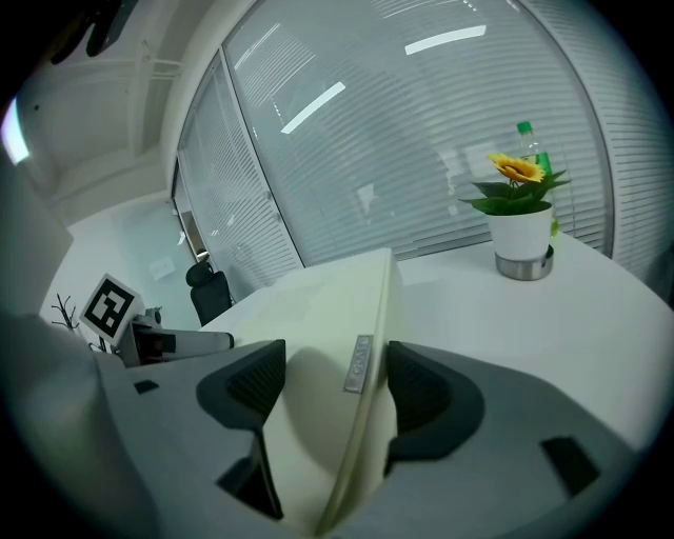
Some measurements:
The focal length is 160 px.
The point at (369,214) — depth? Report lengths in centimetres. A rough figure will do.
The depth is 44 centimetres.
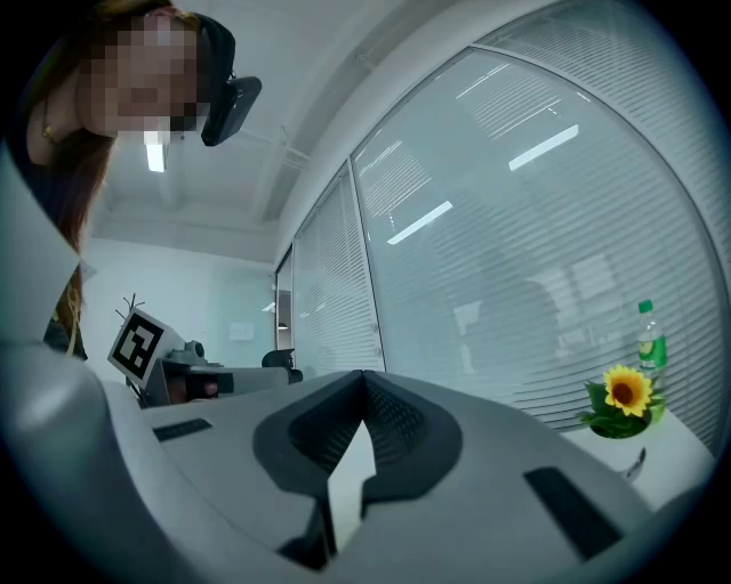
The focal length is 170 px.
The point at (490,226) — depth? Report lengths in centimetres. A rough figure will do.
The depth is 40 centimetres.
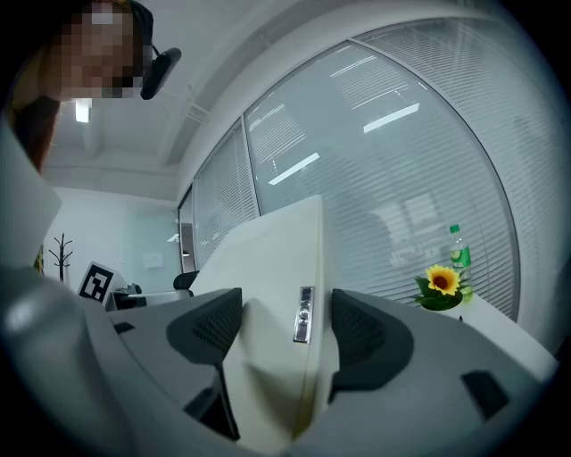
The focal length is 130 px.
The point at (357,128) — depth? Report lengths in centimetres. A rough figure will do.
The depth is 46 centimetres.
